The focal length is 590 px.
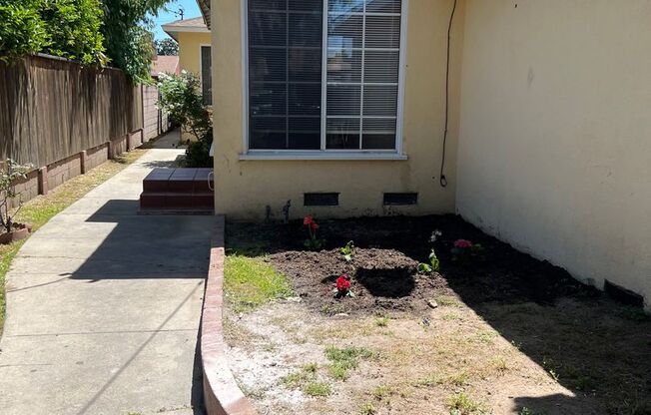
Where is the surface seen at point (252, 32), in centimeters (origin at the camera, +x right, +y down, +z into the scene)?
(-90, -216, 727)

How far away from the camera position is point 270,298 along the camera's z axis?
189 inches

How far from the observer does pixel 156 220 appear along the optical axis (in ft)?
25.8

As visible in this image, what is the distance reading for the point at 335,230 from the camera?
7102 millimetres

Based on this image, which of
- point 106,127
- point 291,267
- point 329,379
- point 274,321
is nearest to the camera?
point 329,379

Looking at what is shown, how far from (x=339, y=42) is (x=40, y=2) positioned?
470 cm

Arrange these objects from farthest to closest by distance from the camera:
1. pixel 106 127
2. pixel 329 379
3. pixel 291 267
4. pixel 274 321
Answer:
1. pixel 106 127
2. pixel 291 267
3. pixel 274 321
4. pixel 329 379

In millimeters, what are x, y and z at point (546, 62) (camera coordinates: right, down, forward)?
(2086, -1371, 5566)

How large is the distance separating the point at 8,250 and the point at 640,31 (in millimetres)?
6372

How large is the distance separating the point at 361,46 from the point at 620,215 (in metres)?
4.06

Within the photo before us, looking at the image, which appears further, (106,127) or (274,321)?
(106,127)

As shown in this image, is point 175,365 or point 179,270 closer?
point 175,365

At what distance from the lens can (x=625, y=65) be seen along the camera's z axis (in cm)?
445

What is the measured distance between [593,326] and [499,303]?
2.42ft

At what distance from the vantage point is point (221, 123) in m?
7.35

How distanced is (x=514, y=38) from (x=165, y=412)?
4981 mm

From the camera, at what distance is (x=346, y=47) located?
7496 mm

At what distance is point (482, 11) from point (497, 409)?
17.2 feet

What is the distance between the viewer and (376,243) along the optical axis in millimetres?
6477

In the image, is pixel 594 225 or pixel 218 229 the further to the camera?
pixel 218 229

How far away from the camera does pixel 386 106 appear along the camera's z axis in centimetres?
770

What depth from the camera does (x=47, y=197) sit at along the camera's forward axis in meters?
9.49

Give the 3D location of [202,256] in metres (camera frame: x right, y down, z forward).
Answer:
(-1.33, 0.53, 6.38)
